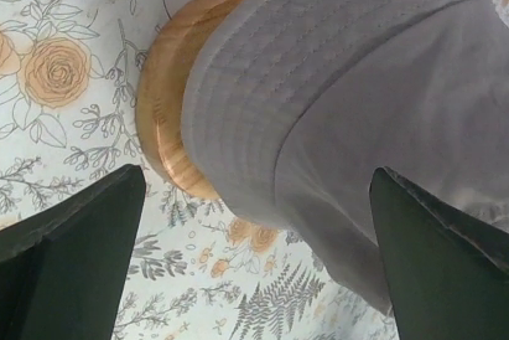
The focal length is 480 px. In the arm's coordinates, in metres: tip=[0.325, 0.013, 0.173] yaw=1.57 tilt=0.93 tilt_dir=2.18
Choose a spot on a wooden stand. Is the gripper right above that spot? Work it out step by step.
Wooden stand: pixel (180, 41)
Going straight down, the gripper lands at: (29, 63)
Error right in the picture ≈ 0.082 m
Error up in the picture ≈ -0.001 m
Picture right, in the arm's axes = (cos(yaw), sin(yaw)) = (cos(1.57), sin(1.57)) = (0.001, 1.000)
Picture up, in the arm's axes = (-sin(yaw), cos(yaw)) = (-1.000, 0.001)
Move = error right × picture right + error up × picture up = 0.082 × (0.001, 1.000) + (-0.001) × (-1.000, 0.001) = (0.001, 0.082) m
Goal = tip + move = (0.325, 0.013) + (0.001, 0.082) = (0.326, 0.095) m
Length of the move = √(0.001² + 0.082²) = 0.082 m
Lined up (within 0.02 m)? 0.082 ≥ 0.02, so no
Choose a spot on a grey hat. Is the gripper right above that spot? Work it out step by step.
Grey hat: pixel (369, 58)
Going straight down, the gripper lands at: (29, 63)
Error right in the picture ≈ 0.073 m
Error up in the picture ≈ 0.018 m
Picture right, in the arm's axes = (cos(yaw), sin(yaw)) = (cos(1.57), sin(1.57)) = (0.001, 1.000)
Picture up, in the arm's axes = (-sin(yaw), cos(yaw)) = (-1.000, 0.001)
Move = error right × picture right + error up × picture up = 0.073 × (0.001, 1.000) + 0.018 × (-1.000, 0.001) = (-0.018, 0.073) m
Goal = tip + move = (0.325, 0.013) + (-0.018, 0.073) = (0.307, 0.086) m
Length of the move = √((-0.018)² + 0.073²) = 0.075 m
Lined up (within 0.02 m)? 0.075 ≥ 0.02, so no
